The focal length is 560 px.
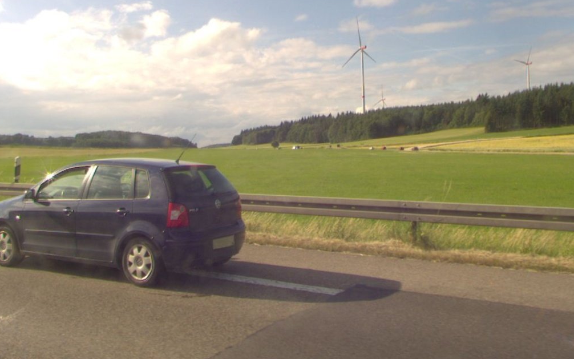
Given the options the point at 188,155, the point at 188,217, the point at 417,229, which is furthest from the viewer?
the point at 417,229

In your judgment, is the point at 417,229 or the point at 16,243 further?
the point at 417,229

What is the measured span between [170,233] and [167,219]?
0.17 meters

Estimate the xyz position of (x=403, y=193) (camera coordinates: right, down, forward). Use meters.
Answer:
(8.35, 0.91, 40.93)

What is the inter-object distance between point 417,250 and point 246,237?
288cm

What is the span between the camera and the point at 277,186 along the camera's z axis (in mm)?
49360

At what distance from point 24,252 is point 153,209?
92.1 inches

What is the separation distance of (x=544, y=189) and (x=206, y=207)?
4033 centimetres

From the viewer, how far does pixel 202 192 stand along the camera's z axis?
23.8 feet

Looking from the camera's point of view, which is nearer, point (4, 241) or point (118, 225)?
point (118, 225)

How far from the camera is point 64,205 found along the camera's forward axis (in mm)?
6947

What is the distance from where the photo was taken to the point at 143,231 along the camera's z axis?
639 cm

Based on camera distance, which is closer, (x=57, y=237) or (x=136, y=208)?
(x=136, y=208)

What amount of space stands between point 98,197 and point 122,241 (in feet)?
2.29

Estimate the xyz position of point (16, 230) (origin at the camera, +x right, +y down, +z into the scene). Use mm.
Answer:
(-3645, 655, 7458)

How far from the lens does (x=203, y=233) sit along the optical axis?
6.46 meters

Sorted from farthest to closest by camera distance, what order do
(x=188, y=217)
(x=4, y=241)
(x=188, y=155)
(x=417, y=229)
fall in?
(x=417, y=229) → (x=4, y=241) → (x=188, y=155) → (x=188, y=217)

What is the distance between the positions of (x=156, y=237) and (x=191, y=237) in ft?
1.29

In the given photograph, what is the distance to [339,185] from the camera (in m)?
49.8

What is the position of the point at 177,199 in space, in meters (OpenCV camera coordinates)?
(-1.23, 0.21, 6.27)

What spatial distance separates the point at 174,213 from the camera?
627cm

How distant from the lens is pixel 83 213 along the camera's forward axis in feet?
22.2

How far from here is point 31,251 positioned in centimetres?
719
